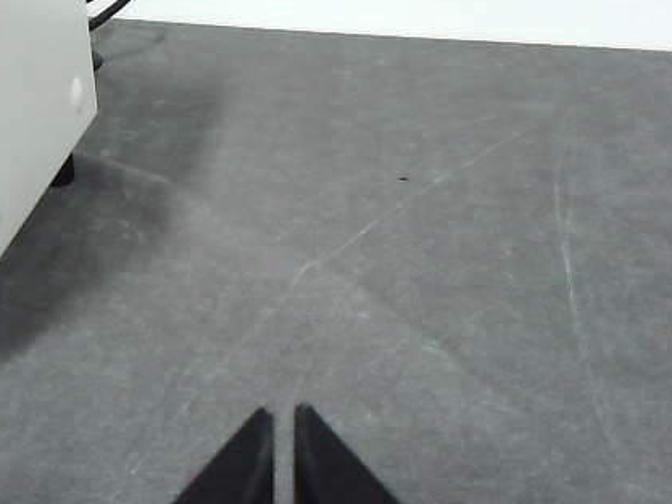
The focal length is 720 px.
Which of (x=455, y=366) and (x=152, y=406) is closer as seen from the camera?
(x=152, y=406)

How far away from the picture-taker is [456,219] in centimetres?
41.4

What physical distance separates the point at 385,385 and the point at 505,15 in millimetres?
485

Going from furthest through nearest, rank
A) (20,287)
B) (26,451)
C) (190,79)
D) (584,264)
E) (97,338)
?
(190,79)
(584,264)
(20,287)
(97,338)
(26,451)

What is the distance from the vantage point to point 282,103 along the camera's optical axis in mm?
533

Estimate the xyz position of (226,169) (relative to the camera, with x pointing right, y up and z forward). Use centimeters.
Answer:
(-6.7, 5.0, 44.1)

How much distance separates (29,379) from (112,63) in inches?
14.09

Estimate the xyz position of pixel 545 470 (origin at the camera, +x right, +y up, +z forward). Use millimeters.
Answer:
(75, -79, 270)

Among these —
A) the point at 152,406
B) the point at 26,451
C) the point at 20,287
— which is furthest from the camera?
the point at 20,287

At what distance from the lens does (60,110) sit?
0.35 meters

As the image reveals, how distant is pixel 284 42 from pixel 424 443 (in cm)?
46.4

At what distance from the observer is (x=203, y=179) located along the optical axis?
16.86 inches

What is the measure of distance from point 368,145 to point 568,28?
0.30m

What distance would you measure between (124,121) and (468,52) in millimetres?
329

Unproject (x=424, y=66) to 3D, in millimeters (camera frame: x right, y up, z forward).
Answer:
(75, 157, 625)

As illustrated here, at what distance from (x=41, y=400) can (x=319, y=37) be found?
0.48 meters

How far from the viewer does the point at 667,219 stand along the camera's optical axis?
43.5 cm

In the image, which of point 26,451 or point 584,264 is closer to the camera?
point 26,451

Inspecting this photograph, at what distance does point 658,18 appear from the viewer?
679mm

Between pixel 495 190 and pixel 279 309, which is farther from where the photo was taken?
pixel 495 190

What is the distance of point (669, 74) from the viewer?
2.151 feet

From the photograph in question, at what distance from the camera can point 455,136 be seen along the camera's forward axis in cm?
51.1

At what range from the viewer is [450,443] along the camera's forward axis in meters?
0.28
